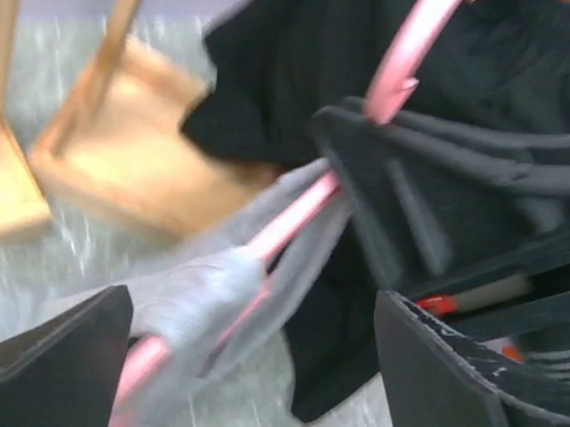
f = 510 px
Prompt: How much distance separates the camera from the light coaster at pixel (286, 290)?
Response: light coaster not found

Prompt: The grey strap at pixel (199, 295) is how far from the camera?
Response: around 16.0 centimeters

